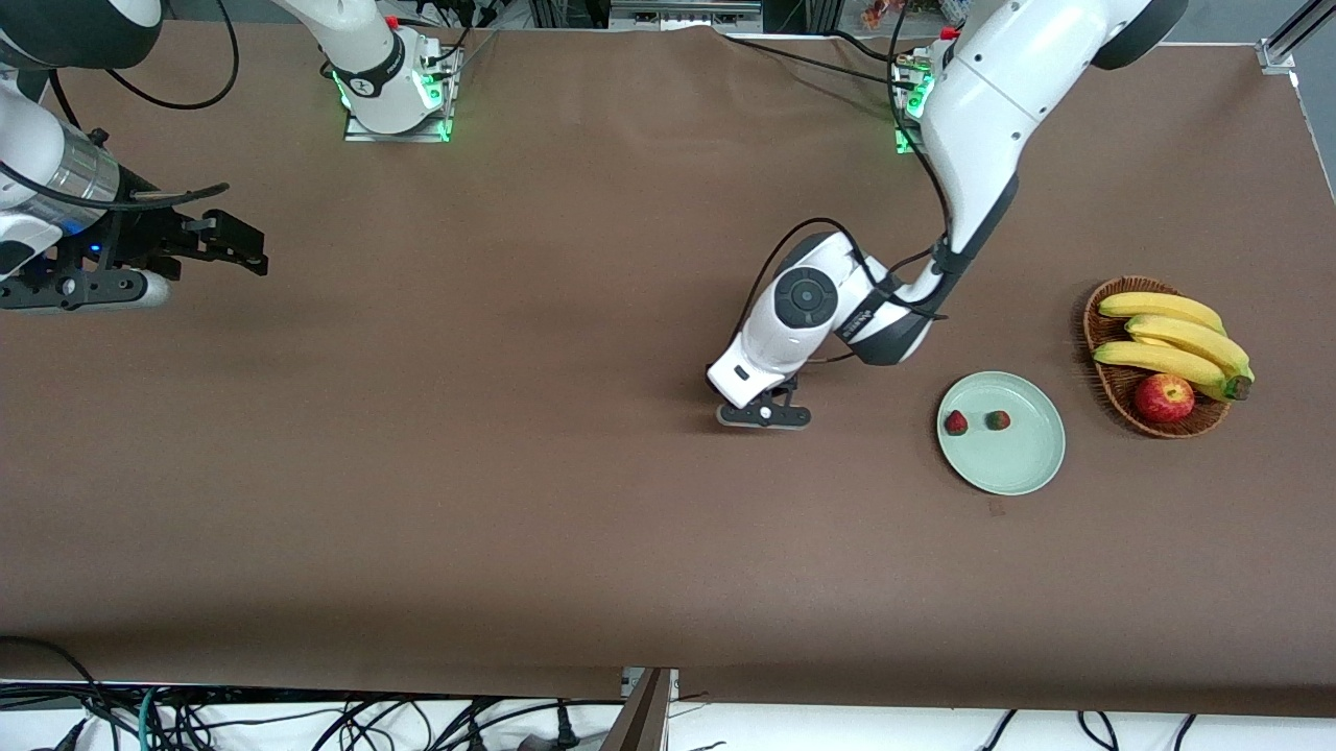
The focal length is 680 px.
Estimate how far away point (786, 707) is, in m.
0.955
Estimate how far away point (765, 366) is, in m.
0.822
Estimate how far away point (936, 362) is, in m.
1.118
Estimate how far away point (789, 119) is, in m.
1.261
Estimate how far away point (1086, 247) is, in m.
1.186
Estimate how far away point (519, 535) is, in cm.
102.8
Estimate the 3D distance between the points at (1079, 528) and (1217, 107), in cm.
87.8
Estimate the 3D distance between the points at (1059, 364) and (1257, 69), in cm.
78.6
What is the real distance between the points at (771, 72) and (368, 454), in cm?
99.1
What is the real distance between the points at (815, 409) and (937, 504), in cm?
23.2
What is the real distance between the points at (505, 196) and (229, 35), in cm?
67.5
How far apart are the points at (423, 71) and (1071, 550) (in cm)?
135.6
